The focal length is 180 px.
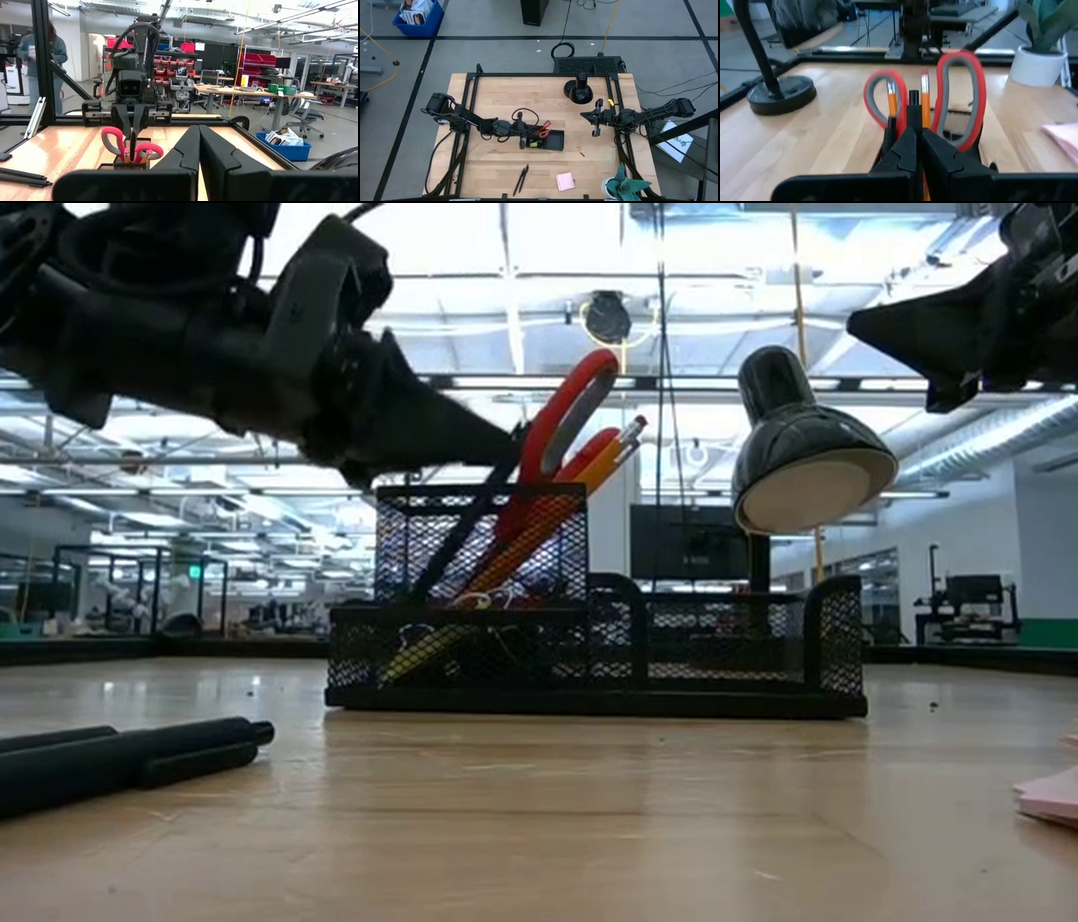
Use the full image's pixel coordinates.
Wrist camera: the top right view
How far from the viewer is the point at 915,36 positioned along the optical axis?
522 millimetres

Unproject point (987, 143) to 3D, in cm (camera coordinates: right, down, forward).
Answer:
(13.3, 6.3, 27.6)

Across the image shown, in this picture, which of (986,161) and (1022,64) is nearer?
(986,161)

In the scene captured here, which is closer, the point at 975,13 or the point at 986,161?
the point at 986,161

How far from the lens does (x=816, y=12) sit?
0.290 meters

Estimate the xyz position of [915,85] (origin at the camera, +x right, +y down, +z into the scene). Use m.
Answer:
(0.037, -0.041, 0.443)

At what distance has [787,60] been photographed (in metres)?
0.569

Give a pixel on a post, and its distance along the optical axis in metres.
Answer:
[778,91], 0.374 metres

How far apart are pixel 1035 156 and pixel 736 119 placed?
0.518 m

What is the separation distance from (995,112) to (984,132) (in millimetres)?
69

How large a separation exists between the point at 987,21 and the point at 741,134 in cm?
103.0

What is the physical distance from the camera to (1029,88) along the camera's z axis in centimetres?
41.9

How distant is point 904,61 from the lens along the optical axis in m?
0.560

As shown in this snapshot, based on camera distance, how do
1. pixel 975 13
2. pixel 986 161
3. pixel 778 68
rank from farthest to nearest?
pixel 975 13 > pixel 778 68 > pixel 986 161

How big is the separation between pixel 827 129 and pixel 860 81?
19.0cm

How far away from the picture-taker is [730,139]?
29.9 centimetres

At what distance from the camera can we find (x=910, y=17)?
0.481 m

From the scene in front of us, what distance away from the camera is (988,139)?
28.4 centimetres
